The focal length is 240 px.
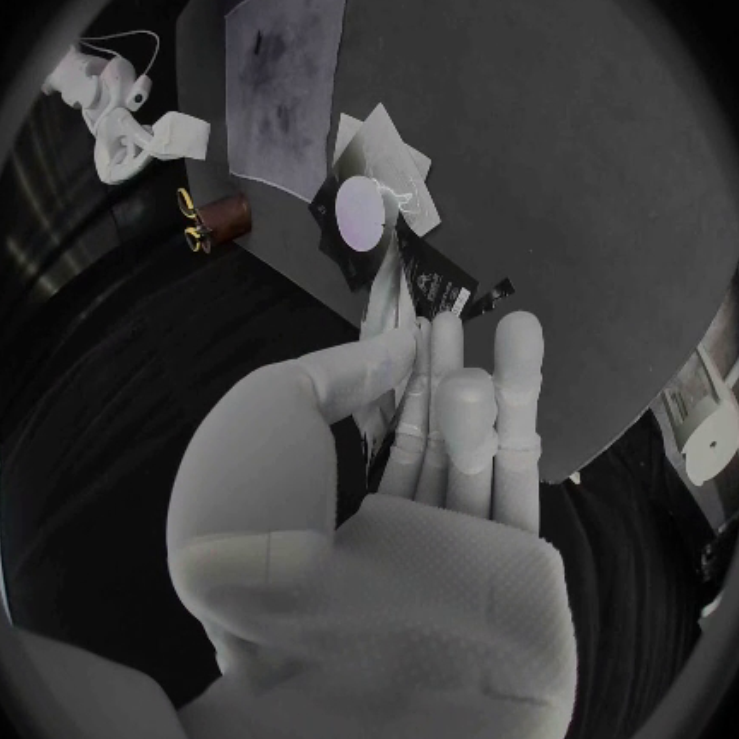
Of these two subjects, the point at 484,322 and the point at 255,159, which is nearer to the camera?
the point at 484,322

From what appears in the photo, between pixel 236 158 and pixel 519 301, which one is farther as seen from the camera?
pixel 236 158

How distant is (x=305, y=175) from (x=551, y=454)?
0.49m

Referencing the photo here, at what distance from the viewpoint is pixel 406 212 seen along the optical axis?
0.813 feet

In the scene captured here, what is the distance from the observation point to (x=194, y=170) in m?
0.49

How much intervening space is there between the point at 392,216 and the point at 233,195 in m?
0.39

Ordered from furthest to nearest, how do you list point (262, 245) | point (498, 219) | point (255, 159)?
point (262, 245)
point (255, 159)
point (498, 219)

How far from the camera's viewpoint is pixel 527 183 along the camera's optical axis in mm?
166

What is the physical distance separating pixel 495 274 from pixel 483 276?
0.01 m

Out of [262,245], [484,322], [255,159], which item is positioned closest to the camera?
[484,322]

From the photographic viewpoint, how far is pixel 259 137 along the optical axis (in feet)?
1.03

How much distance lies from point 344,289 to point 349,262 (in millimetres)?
47

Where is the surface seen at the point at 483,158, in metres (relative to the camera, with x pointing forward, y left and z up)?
(0.180, -0.112, 0.168)

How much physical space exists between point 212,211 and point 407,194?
1.308 ft

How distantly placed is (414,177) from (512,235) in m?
0.12

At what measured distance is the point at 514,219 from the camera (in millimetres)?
190

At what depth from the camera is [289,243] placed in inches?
15.68

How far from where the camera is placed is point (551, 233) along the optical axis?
172mm

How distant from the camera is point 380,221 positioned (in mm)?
272

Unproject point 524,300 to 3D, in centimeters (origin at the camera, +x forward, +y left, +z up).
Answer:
(21.8, -16.9, 6.2)

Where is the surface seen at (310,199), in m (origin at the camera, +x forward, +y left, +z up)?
(0.324, 0.091, 0.215)

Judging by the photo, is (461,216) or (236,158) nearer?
(461,216)

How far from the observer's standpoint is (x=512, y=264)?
211mm
